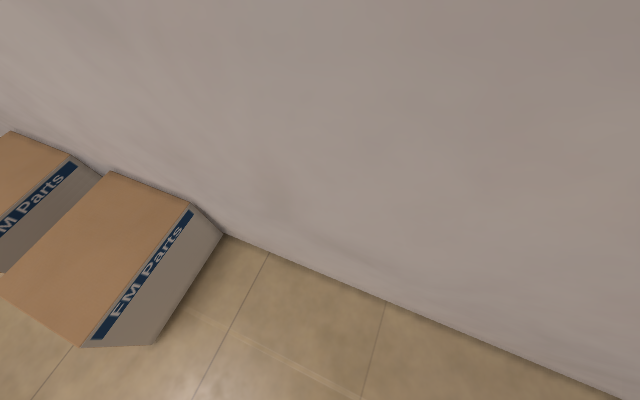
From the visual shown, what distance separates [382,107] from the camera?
267 mm

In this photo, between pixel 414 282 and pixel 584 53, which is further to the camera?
pixel 414 282

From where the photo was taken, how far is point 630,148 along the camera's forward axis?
205mm

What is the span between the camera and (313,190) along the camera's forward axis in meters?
0.49

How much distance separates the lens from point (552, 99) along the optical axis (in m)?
0.20

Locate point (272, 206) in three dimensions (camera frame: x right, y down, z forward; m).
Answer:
(-0.130, 0.018, 0.664)

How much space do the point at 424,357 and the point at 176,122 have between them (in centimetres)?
117.1

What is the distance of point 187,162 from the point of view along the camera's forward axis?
2.106ft

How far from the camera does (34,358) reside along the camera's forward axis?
1036 millimetres

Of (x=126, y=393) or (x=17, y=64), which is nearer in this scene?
(x=17, y=64)

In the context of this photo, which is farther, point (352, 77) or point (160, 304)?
point (160, 304)

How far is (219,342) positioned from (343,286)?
584 mm

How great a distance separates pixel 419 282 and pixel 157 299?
3.280 feet

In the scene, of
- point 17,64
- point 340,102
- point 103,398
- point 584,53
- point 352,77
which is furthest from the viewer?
point 103,398

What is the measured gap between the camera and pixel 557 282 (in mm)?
418

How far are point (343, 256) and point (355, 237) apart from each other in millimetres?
198

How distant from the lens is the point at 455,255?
1.583ft

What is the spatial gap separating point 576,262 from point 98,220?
138.3 cm

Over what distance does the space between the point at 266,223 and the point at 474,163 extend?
26.11 inches

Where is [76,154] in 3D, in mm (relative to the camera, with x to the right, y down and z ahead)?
(-1123, -210, 1119)

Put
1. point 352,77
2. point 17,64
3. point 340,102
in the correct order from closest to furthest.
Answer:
point 352,77, point 340,102, point 17,64

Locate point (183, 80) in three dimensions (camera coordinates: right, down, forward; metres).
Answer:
(-0.205, -0.180, 0.365)

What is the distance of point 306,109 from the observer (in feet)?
1.03
